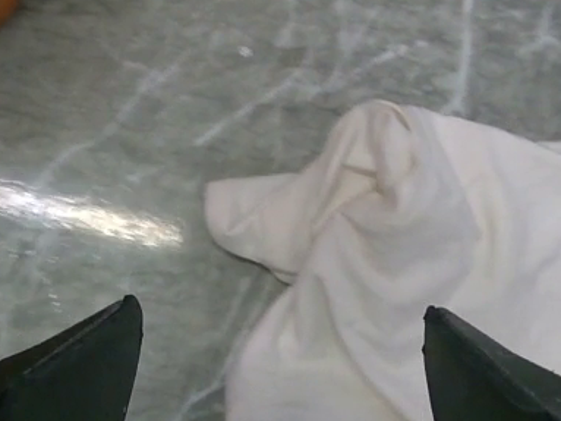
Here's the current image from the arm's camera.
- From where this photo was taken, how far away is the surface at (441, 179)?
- around 32.5 cm
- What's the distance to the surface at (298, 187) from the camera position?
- around 34.8 cm
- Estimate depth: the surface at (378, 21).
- around 38.3 cm
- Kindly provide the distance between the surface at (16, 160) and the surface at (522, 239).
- around 31.5 cm
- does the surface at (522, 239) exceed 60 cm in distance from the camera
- nope
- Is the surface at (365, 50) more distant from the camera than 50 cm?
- nope
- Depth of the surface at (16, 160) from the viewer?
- around 32.7 cm
